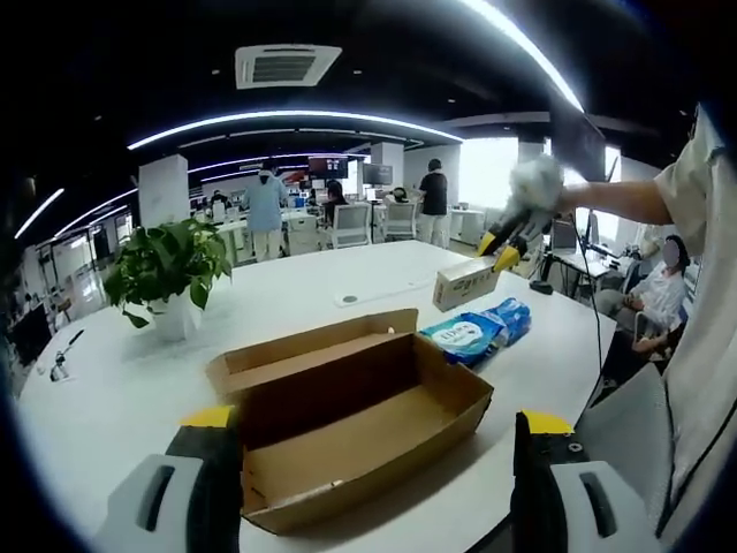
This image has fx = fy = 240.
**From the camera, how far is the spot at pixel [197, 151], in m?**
3.607 m.

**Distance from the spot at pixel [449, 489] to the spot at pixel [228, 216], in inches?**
220.2 in.

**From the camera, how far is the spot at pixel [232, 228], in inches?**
103.0 in.

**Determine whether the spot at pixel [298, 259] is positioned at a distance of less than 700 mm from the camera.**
No.

